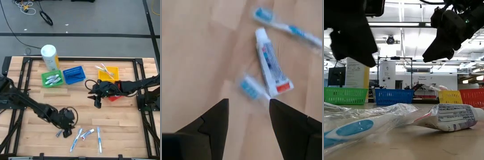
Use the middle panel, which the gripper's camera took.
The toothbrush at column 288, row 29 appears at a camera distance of 258 mm.
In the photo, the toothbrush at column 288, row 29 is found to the right of the gripper.
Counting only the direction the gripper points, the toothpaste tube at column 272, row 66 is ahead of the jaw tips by 116 mm.
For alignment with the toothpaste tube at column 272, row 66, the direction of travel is right.
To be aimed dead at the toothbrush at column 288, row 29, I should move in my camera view up.
